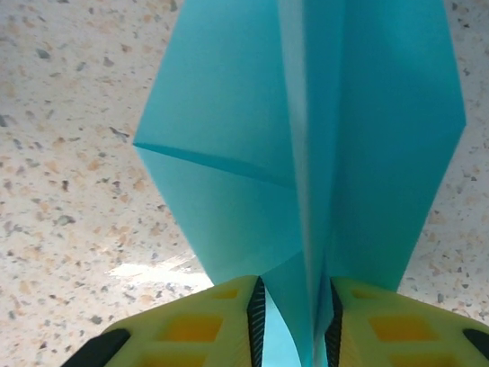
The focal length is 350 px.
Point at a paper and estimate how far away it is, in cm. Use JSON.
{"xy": [300, 128], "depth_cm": 10.6}
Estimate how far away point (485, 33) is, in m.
0.102
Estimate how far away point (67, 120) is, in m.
0.113
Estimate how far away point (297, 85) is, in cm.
10.5
